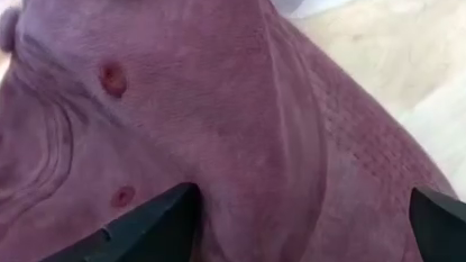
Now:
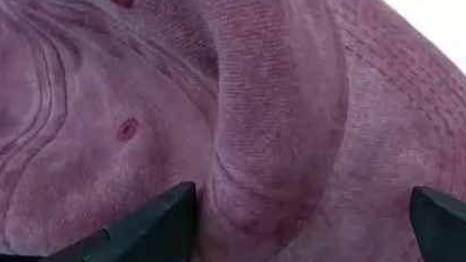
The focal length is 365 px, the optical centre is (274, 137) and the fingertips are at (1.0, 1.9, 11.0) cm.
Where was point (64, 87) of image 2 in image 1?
[71, 148]
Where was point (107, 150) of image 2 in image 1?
[99, 213]
